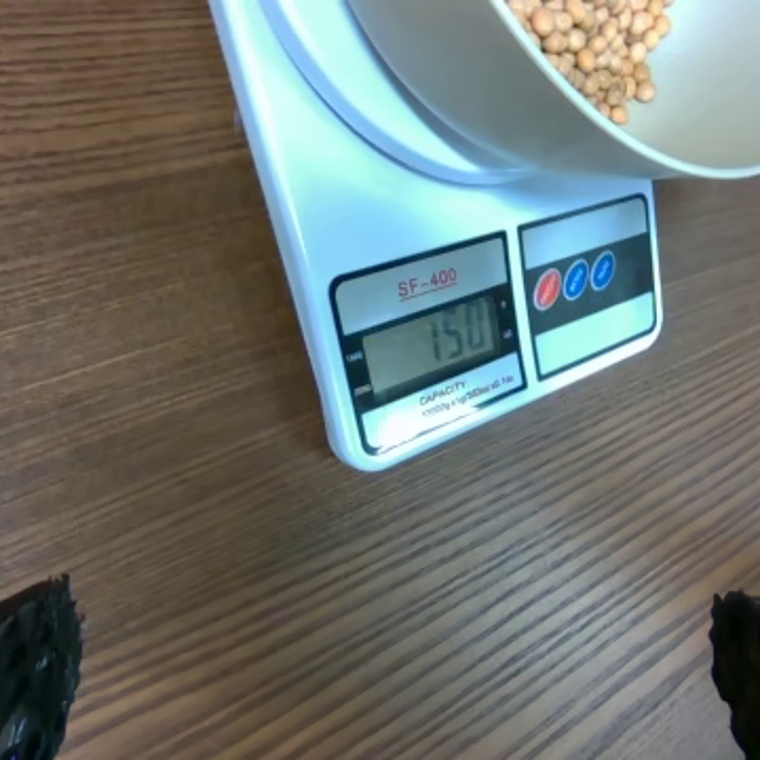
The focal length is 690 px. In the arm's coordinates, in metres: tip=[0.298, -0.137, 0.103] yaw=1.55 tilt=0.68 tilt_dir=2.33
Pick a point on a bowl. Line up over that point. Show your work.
Bowl: at (756, 62)
Spot straight below the gripper: (205, 496)
Error right in the image: about 0.140 m
Error up in the image: about 0.129 m
Image right, in the arm's axes = (cos(yaw), sin(yaw)) = (cos(1.55), sin(1.55)) = (0.021, 1.000)
Image up, in the arm's axes = (-sin(yaw), cos(yaw)) = (-1.000, 0.021)
Move = error right * image right + error up * image up = 0.140 * (0.021, 1.000) + 0.129 * (-1.000, 0.021) = (-0.126, 0.143) m
New position = tip + move = (0.298, -0.137) + (-0.126, 0.143) = (0.172, 0.006) m
Distance to move = sqrt((-0.126)^2 + 0.143^2) = 0.191 m
Lined up already (within 0.02 m)? 0.191 >= 0.02, so no
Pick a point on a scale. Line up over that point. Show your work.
Scale: at (476, 264)
Spot straight below the gripper: (205, 496)
Error right in the image: about 0.080 m
Error up in the image: about 0.071 m
Image right, in the arm's axes = (cos(yaw), sin(yaw)) = (cos(1.55), sin(1.55)) = (0.021, 1.000)
Image up, in the arm's axes = (-sin(yaw), cos(yaw)) = (-1.000, 0.021)
Move = error right * image right + error up * image up = 0.080 * (0.021, 1.000) + 0.071 * (-1.000, 0.021) = (-0.069, 0.081) m
New position = tip + move = (0.298, -0.137) + (-0.069, 0.081) = (0.229, -0.056) m
Distance to move = sqrt((-0.069)^2 + 0.081^2) = 0.106 m
Lined up already (within 0.02 m)? 0.106 >= 0.02, so no
